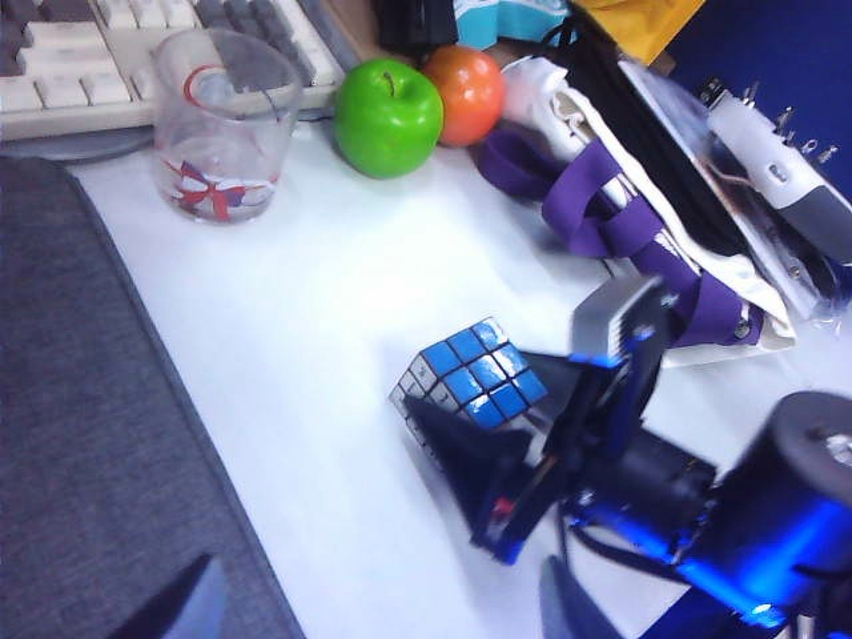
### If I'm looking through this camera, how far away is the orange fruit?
47.0 centimeters.

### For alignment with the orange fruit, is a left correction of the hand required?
No.

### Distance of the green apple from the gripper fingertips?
37.1 centimeters.

